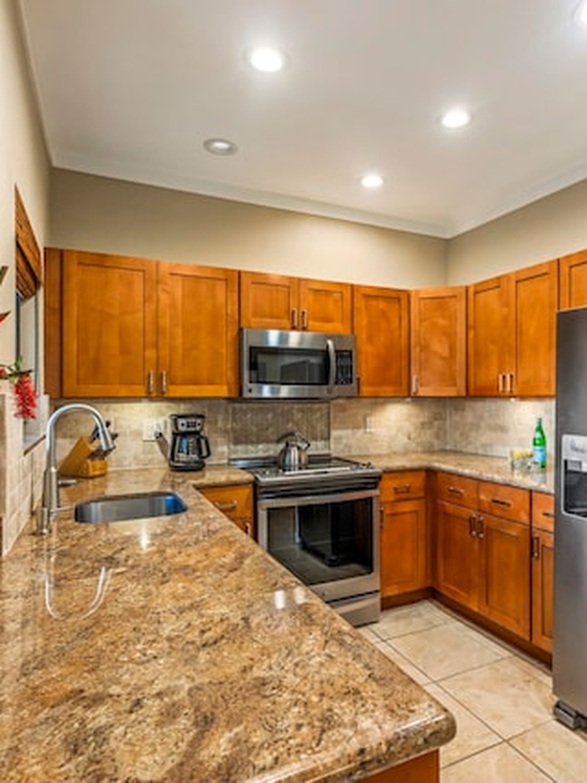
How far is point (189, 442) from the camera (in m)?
3.072
